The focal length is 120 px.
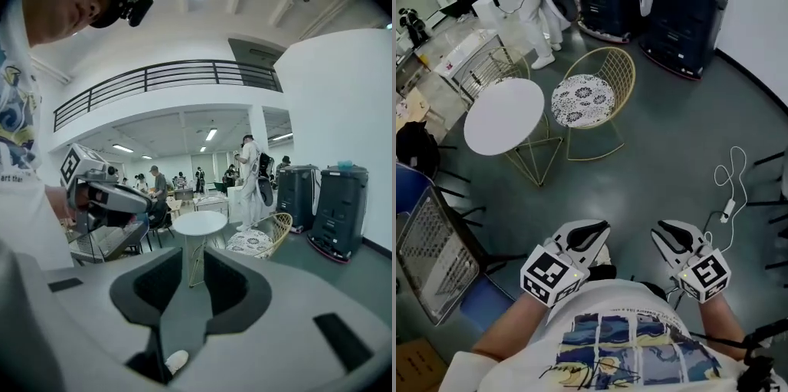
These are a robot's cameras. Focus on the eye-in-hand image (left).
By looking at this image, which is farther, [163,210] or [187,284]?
[163,210]

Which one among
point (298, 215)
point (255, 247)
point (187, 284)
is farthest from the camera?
point (298, 215)

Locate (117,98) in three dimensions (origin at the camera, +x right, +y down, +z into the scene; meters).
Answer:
(-1.713, -2.141, 1.773)

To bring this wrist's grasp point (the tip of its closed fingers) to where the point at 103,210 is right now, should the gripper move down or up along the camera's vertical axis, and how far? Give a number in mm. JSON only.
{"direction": "up", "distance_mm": 26}

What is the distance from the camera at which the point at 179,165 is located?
193.60 inches

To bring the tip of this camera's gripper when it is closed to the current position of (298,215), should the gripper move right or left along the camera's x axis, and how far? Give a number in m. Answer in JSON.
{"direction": "right", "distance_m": 1.673}

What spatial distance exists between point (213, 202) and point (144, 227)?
1489mm

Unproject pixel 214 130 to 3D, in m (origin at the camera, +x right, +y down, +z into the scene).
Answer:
(0.566, -2.044, 3.309)

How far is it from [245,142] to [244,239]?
1.63 metres

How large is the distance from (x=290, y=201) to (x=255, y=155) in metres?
0.98

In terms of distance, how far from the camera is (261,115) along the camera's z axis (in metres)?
1.95

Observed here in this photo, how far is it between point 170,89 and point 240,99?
57.17 inches

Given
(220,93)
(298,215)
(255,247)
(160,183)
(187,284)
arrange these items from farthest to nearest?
(160,183), (220,93), (298,215), (187,284), (255,247)

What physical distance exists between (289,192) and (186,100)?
2.53 metres

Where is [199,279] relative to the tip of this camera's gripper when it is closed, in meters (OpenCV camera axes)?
(0.051, 0.917, 1.064)

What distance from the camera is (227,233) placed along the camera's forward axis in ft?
6.61

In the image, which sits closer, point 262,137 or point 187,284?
point 187,284

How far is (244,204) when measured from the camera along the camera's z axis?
1971 millimetres

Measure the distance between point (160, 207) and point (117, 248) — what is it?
119.2 cm

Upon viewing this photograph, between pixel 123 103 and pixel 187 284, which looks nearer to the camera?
pixel 187 284

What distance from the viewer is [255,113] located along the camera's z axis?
6.394 ft

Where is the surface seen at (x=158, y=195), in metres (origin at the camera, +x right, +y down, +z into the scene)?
(-0.940, -0.009, 2.848)

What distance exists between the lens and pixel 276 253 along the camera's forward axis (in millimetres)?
1279

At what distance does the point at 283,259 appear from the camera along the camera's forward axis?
3.723 ft

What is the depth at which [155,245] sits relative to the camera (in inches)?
71.58

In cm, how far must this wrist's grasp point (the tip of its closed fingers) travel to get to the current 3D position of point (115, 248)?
93.3

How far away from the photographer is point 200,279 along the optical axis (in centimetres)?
118.3
